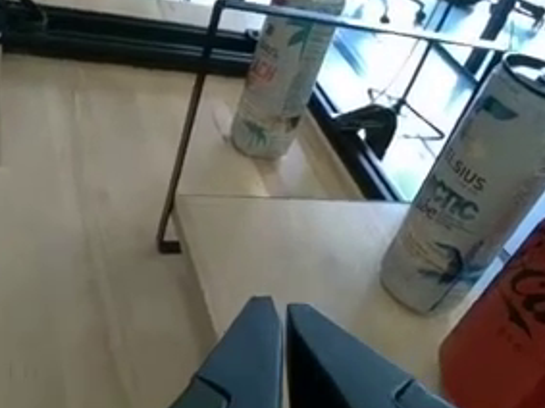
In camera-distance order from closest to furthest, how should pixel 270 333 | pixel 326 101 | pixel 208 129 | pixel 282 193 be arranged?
pixel 270 333 < pixel 282 193 < pixel 208 129 < pixel 326 101

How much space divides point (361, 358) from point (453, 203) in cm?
28.4

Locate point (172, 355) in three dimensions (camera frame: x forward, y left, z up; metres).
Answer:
(0.370, 0.061, -0.091)

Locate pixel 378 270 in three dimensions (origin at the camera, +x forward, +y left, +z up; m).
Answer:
(0.419, -0.069, -0.044)

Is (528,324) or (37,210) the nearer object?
(528,324)

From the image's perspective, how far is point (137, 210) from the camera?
0.46 meters

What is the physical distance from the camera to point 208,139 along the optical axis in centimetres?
56.5

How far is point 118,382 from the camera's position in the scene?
1.128 feet

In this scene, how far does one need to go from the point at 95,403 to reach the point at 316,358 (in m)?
0.28

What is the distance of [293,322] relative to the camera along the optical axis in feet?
0.31

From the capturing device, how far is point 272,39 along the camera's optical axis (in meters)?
0.50

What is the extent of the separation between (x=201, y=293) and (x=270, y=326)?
0.27 metres

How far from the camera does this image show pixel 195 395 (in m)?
0.07

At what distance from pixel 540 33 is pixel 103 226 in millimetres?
4434

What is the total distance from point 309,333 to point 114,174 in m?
0.42

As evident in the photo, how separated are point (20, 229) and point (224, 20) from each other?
0.43 meters

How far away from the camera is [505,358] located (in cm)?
31.1

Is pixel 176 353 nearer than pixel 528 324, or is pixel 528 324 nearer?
pixel 528 324

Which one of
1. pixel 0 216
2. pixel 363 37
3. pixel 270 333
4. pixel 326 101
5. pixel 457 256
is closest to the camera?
pixel 270 333

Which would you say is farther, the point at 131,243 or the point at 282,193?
the point at 282,193

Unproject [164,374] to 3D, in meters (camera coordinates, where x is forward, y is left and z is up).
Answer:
(0.358, 0.063, -0.099)

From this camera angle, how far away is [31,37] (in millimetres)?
578

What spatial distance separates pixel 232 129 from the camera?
22.40 inches
